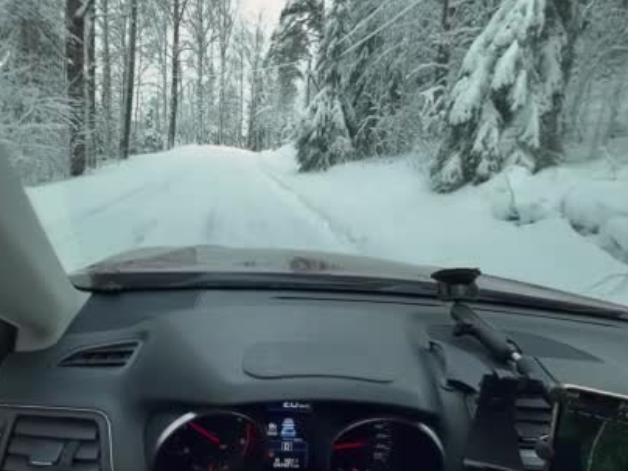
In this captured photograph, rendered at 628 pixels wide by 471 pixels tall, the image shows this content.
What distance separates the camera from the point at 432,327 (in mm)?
2228

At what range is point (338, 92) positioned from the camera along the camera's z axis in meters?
14.8

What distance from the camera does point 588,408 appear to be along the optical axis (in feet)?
4.22

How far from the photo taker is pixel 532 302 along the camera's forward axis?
98.3 inches

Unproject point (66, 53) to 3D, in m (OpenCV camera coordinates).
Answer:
(-3.78, -2.77, 8.05)

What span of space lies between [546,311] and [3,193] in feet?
7.28

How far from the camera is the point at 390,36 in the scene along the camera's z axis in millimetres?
12298

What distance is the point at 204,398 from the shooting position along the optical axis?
1741 mm

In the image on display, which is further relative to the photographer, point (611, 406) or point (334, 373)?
point (334, 373)

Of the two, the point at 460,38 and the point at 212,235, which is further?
the point at 460,38

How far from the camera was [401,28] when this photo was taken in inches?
470

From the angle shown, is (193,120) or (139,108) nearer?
(139,108)

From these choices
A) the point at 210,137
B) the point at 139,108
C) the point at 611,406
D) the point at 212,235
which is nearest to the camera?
the point at 611,406

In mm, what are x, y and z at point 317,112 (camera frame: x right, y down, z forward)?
(87, -3304, 14639)

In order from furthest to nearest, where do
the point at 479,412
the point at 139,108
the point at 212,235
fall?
the point at 139,108 → the point at 212,235 → the point at 479,412

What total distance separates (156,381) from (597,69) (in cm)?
767

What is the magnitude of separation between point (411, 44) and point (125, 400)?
38.6 ft

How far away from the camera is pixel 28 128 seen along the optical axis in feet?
27.9

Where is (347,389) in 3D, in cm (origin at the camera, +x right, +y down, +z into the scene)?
(11, 51, 181)

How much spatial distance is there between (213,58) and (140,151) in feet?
45.3

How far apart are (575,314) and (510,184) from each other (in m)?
5.37

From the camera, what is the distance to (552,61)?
7.90 m

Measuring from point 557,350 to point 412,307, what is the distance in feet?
1.91
